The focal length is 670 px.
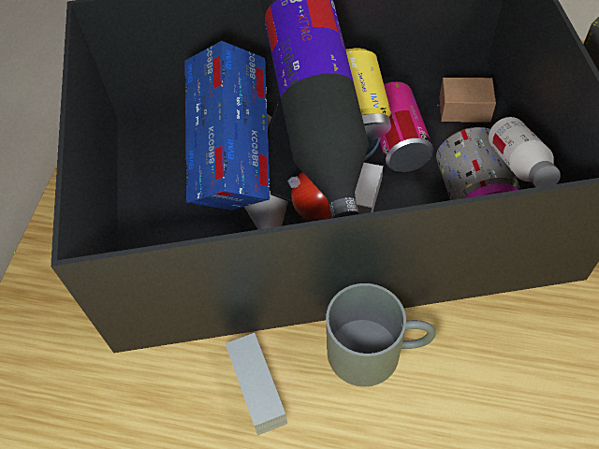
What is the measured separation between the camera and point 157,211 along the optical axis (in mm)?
939

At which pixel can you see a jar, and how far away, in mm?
(474, 166), 852 mm

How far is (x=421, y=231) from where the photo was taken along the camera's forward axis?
0.695 meters

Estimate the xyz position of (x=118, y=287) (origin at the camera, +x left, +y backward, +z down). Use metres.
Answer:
(0.190, -0.697, 0.066)

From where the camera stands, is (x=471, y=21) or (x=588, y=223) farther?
(x=471, y=21)

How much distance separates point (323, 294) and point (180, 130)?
0.390 m

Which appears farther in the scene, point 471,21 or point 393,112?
point 471,21

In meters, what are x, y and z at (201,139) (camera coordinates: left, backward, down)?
(0.121, -0.827, -0.105)

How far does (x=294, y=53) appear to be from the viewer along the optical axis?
768 millimetres

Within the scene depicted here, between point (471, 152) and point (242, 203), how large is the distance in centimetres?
29.9

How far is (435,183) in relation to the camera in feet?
3.093

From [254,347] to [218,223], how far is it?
0.211 meters

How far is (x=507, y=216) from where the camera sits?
0.695 metres

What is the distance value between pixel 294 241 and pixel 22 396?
402 millimetres

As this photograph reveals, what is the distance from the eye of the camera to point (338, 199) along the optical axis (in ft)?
2.413

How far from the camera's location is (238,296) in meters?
0.752

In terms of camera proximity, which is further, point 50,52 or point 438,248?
point 50,52

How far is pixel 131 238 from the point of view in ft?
3.008

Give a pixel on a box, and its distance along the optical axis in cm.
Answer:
(467, 99), 96.4 cm

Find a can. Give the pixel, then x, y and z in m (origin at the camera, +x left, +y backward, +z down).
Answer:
[405,131], at (-0.142, -0.904, -0.125)
